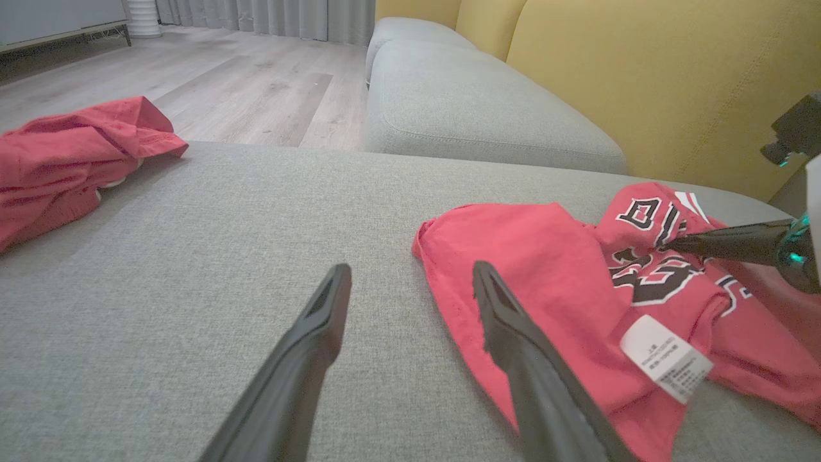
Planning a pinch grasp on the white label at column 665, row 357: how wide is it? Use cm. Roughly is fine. 3 centimetres
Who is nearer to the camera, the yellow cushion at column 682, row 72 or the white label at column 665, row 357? The white label
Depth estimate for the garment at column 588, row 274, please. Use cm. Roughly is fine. 21 centimetres
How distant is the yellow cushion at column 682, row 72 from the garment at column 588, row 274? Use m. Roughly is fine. 0.69 metres
